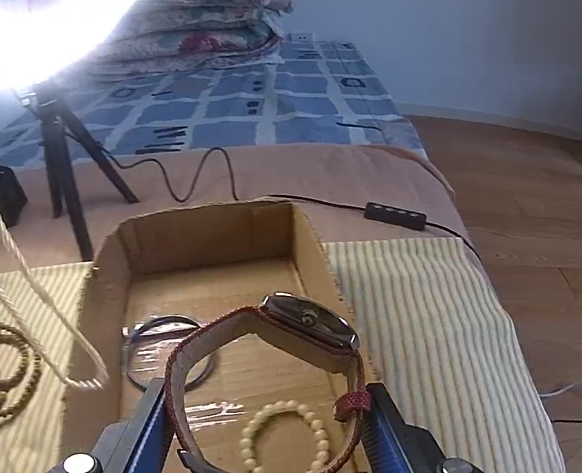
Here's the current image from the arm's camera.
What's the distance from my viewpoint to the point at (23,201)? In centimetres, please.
49.8 cm
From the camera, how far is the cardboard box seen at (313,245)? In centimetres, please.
31.8 cm
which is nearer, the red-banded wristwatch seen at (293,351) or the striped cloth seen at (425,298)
the red-banded wristwatch
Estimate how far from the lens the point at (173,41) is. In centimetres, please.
103.4 cm
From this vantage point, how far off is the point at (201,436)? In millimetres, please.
238 mm
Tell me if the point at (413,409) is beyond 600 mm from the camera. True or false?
false
